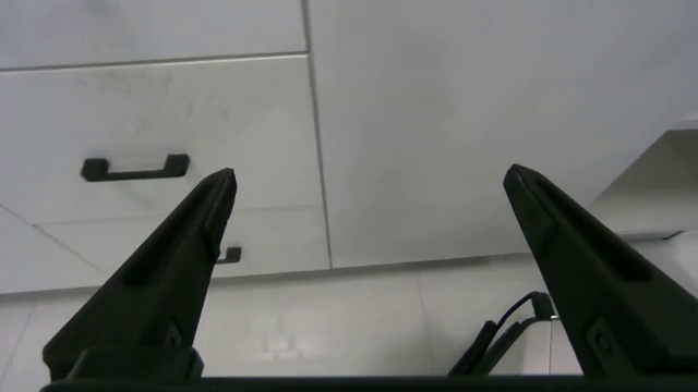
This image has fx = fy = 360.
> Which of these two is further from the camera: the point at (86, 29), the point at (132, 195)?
The point at (132, 195) is deeper.
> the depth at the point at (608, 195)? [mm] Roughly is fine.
683 mm.
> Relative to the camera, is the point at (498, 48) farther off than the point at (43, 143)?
No.
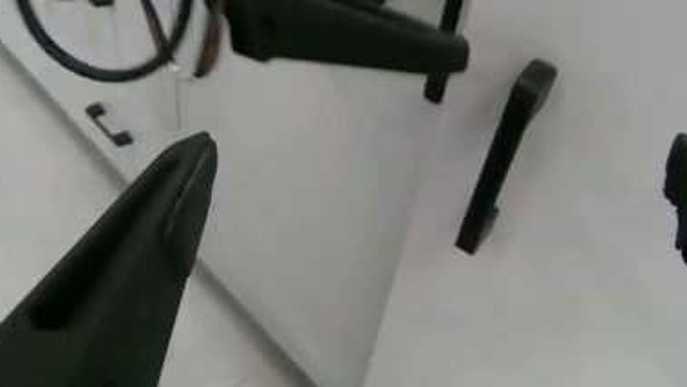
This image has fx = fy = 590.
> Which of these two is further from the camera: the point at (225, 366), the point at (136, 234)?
The point at (225, 366) is deeper.
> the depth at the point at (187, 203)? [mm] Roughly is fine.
108 mm.
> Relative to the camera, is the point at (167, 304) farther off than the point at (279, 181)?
No.
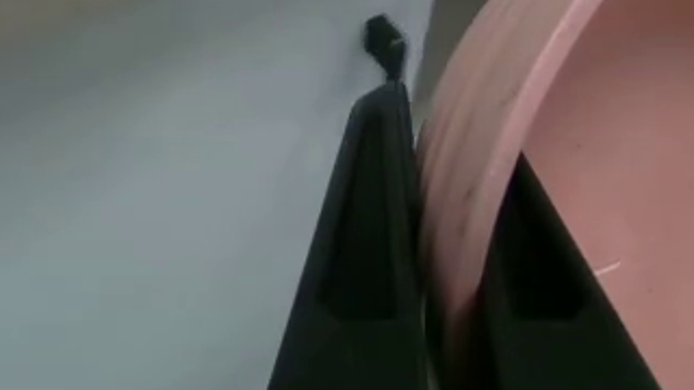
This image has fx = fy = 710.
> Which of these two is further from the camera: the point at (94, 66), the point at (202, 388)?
The point at (202, 388) is deeper.
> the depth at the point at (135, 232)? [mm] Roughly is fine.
380 mm.
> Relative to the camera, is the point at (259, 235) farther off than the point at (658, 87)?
Yes.
